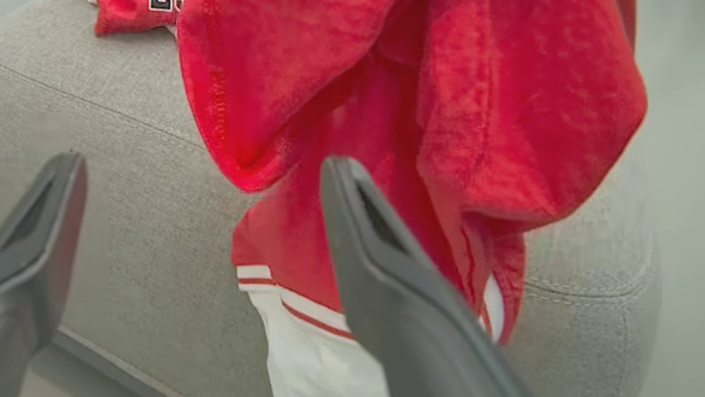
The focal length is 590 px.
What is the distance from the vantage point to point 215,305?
1.301 ft

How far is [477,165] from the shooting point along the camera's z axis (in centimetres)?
20.7

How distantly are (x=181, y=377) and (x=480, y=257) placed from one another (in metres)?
0.308

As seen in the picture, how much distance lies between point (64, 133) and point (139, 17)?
4.07 inches

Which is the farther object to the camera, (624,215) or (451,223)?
(624,215)

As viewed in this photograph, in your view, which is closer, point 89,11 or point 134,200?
point 134,200

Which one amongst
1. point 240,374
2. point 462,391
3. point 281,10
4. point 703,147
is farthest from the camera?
point 703,147

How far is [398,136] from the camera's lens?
0.218m

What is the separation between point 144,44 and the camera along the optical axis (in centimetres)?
42.0

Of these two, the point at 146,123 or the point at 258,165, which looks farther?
the point at 146,123

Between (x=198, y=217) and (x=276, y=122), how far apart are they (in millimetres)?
196

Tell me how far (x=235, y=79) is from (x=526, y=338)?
25.4cm

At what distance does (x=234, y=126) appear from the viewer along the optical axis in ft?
0.666

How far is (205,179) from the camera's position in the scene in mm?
375

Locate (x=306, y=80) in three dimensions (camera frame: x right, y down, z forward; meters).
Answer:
(-0.014, -0.038, 0.189)

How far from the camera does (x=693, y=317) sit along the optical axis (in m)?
0.943

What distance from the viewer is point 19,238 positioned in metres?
0.073

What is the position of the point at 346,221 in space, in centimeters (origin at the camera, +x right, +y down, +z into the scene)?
(-0.1, 0.3, 9.5)

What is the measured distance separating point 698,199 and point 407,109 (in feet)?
3.795

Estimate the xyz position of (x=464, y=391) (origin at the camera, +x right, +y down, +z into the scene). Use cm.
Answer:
(1.2, 2.1, 7.3)

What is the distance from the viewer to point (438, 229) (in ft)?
0.747

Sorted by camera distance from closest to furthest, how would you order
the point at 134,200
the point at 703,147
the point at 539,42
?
1. the point at 539,42
2. the point at 134,200
3. the point at 703,147

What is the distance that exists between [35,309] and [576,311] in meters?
0.352
